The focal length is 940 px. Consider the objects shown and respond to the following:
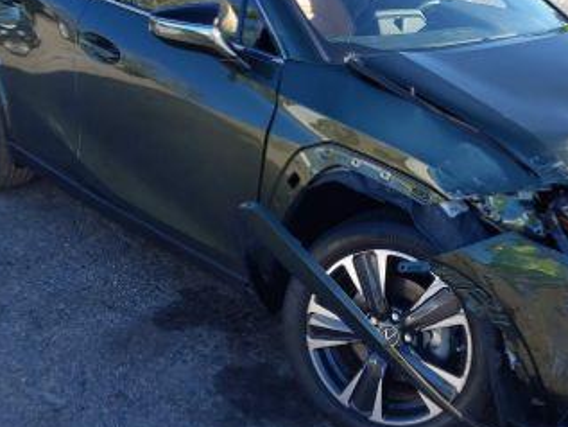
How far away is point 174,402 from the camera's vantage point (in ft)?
11.2

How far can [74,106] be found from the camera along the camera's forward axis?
4.16 m

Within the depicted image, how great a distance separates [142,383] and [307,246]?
2.76 feet

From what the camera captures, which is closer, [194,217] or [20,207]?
[194,217]

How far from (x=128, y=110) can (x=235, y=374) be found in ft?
3.69

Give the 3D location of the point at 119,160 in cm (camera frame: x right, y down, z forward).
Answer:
(-67, -22, 396)

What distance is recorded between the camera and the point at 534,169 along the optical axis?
8.51ft

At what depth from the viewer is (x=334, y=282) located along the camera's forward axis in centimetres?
301

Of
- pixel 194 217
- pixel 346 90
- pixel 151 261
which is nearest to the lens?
pixel 346 90

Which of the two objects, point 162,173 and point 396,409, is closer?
point 396,409

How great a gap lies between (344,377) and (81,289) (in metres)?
1.51

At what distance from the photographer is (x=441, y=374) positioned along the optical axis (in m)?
2.83

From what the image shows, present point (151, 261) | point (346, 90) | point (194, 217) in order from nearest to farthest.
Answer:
1. point (346, 90)
2. point (194, 217)
3. point (151, 261)

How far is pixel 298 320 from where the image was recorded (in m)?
3.22

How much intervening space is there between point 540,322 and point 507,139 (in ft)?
1.77

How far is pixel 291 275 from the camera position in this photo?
3230 mm

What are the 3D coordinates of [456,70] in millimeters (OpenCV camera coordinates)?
(571, -473, 3074)

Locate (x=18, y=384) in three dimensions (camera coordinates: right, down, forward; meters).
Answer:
(-0.93, 0.60, 3.53)

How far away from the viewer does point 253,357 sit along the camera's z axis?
3695 mm

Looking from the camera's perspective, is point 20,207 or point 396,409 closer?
point 396,409

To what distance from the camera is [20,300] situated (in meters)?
4.14

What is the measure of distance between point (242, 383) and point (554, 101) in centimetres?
153

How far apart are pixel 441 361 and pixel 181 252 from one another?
50.5 inches
